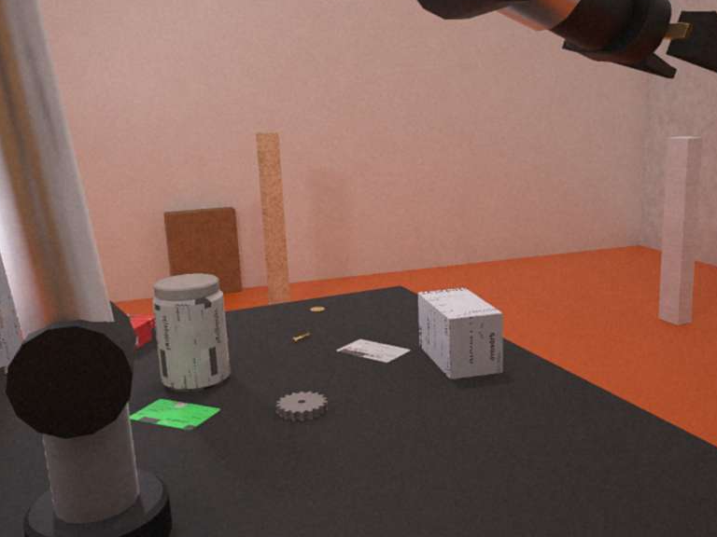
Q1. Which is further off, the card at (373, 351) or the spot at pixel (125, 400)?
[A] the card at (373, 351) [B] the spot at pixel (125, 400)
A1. A

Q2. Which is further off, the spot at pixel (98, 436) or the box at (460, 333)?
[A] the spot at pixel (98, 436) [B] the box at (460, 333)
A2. B

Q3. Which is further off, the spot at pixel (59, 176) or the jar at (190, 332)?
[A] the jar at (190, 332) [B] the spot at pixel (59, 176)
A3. A

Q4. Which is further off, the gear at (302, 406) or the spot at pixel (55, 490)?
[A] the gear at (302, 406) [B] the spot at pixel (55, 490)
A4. A

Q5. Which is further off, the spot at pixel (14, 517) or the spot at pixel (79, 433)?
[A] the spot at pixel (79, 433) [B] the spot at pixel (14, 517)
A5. B

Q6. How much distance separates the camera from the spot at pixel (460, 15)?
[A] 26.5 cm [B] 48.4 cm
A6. B

